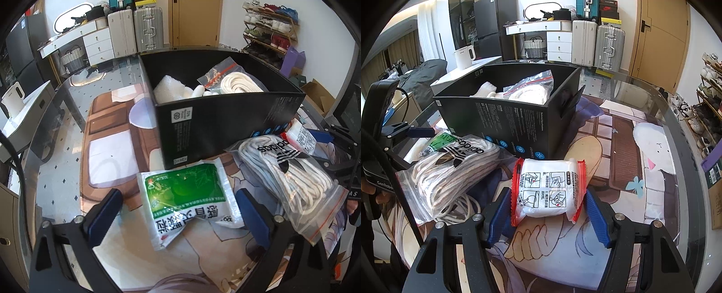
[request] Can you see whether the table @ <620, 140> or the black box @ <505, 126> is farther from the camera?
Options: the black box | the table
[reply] the table
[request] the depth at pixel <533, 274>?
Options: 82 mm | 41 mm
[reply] 82 mm
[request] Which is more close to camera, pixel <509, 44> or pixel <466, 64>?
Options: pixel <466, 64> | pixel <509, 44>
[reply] pixel <466, 64>
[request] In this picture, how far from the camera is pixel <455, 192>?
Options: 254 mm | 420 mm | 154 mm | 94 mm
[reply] 94 mm
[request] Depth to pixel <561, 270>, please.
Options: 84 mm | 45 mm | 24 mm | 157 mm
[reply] 84 mm
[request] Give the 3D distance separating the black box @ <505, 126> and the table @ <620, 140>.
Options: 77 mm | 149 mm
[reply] 149 mm
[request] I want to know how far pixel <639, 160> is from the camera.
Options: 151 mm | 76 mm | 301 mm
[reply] 151 mm
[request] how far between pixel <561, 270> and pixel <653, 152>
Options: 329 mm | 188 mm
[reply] 188 mm
